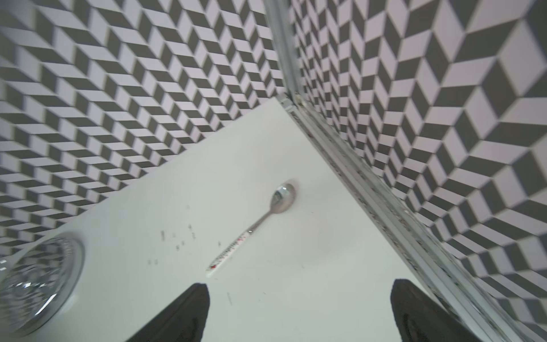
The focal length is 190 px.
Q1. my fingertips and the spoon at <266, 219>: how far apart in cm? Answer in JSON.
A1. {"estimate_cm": 22.3}

